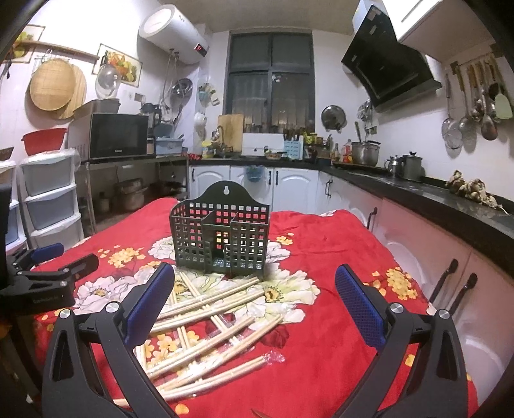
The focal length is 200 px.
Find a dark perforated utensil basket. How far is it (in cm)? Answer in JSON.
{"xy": [220, 230], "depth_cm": 32.6}
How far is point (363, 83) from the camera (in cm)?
128.0
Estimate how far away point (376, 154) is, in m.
1.206
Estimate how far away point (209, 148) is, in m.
2.253
